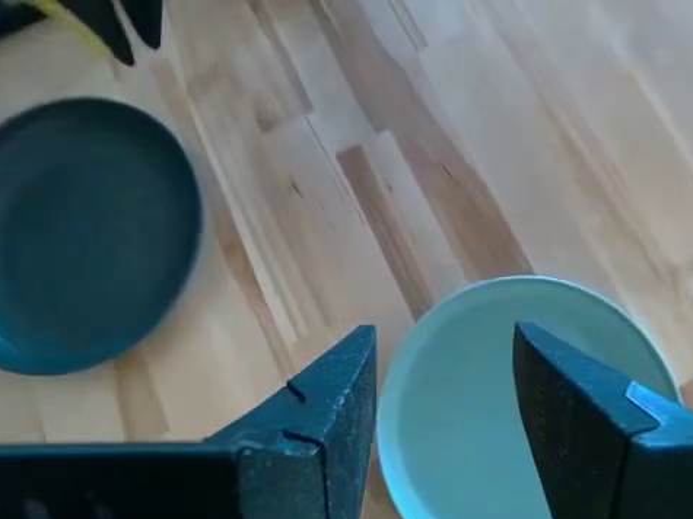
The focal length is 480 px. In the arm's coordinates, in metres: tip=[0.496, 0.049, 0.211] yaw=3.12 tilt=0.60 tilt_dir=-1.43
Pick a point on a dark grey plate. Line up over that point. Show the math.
Dark grey plate: at (67, 216)
Where the gripper would land: (454, 364)
Gap right in the picture ≈ -0.282 m
Gap up in the picture ≈ 0.108 m
Picture right, in the arm's axes = (cos(yaw), sin(yaw)) = (cos(3.12), sin(3.12)) = (-1.000, 0.022)
Picture up, in the arm's axes = (-sin(yaw), cos(yaw)) = (-0.022, -1.000)
Move = gap right × picture right + gap up × picture up = -0.282 × (-1.000, 0.022) + 0.108 × (-0.022, -1.000) = (0.280, -0.114) m
New position = tip + move = (0.496, 0.049) + (0.280, -0.114) = (0.776, -0.065) m
Length of the move = √(0.280² + (-0.114)²) = 0.302 m
Already lined up (within 0.02 m)? 0.302 ≥ 0.02, so no
